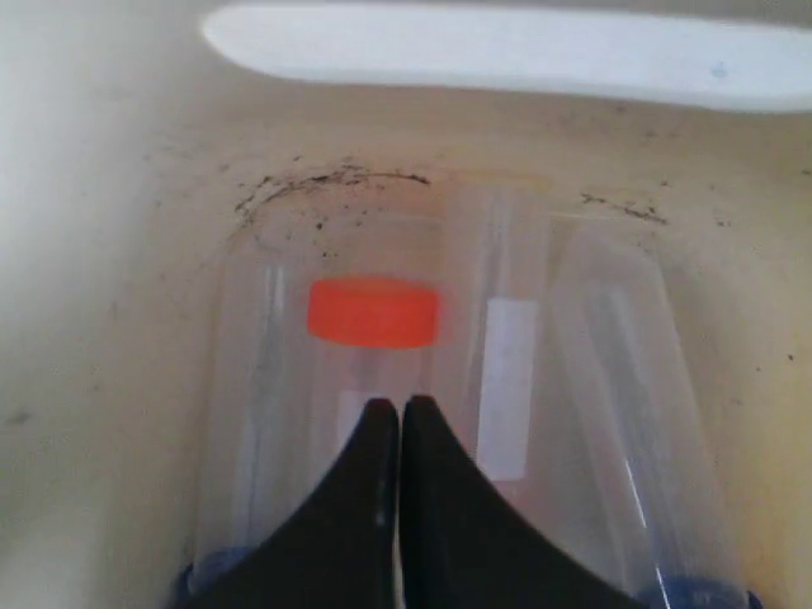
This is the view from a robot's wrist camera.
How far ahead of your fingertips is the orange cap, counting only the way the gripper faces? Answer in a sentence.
Along where the gripper points, the separation between its tips and the orange cap is 4.2 cm.
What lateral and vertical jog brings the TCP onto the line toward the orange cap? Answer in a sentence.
The planar move that aligns the end effector with the orange cap is 0.6 cm left and 0.9 cm up.
